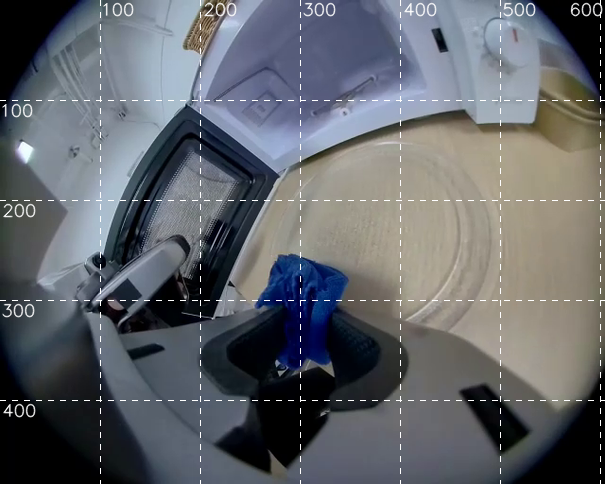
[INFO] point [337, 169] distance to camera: 199mm
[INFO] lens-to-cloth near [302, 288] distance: 100mm
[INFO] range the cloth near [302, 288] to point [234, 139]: 289mm
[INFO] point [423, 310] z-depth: 76mm
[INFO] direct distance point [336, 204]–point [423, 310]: 140mm
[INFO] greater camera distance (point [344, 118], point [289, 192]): point [289, 192]
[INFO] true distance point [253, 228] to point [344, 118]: 254mm
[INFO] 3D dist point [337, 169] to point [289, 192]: 104mm
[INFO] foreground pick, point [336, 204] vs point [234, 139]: point [336, 204]
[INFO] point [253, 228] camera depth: 288mm
